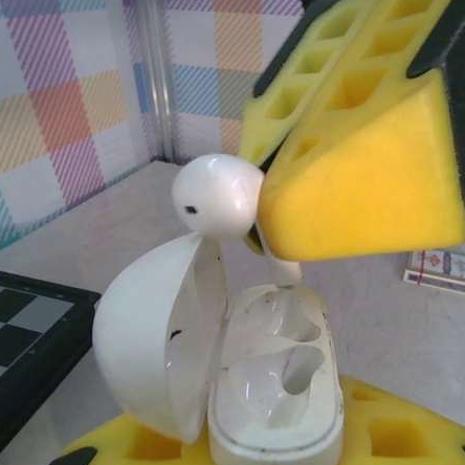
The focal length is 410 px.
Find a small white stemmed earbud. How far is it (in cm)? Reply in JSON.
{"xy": [216, 189], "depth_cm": 6.6}
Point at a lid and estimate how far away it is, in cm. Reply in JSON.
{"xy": [158, 330], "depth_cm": 5.4}
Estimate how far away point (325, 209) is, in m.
0.070
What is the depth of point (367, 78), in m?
0.074
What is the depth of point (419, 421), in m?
0.067
